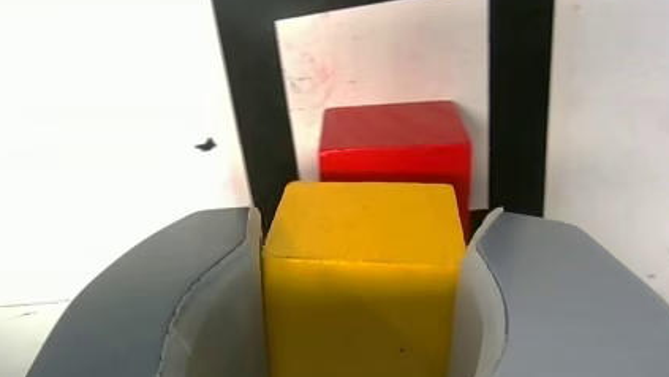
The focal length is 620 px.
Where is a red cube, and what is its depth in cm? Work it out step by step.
Location: (416, 143)
Edge pixels: (320, 169), (470, 169)
Apparent span = 470 - 320 = 150 px
Physical span ~ 3.9 cm
Depth = focal length * physical span / apparent span = 620 * 3.9 / 150 = 16.1 cm
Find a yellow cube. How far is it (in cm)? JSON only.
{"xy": [396, 270], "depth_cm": 11.3}
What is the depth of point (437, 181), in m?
0.162
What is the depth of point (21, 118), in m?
0.211
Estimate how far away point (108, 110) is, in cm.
20.6
